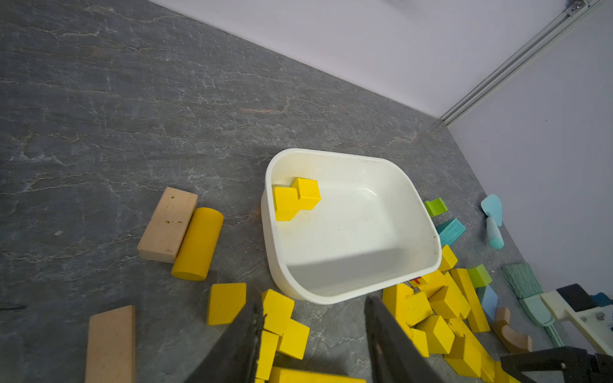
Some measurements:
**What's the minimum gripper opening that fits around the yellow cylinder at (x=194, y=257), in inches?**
1 inch

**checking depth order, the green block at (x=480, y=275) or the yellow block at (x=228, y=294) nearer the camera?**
the yellow block

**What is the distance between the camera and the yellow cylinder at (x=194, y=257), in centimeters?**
19 centimeters

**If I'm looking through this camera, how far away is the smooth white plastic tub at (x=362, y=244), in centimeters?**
32 centimeters

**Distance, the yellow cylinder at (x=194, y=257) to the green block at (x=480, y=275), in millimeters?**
449 millimeters

